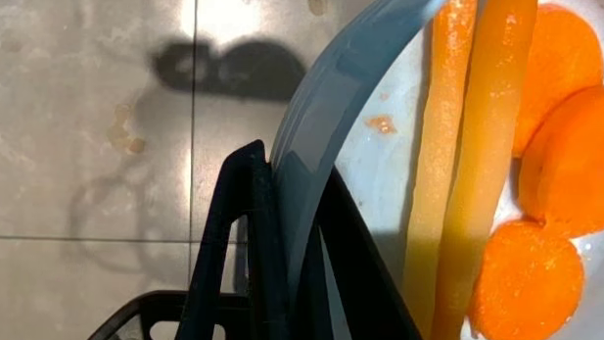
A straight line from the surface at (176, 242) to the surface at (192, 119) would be nineteen centimetres long.
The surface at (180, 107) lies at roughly ninety centimetres from the camera.
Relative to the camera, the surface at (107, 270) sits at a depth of ninety-four centimetres.
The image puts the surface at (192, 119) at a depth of ninety-one centimetres.
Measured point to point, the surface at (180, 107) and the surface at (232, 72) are nine centimetres apart.
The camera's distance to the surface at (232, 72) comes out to ninety centimetres.
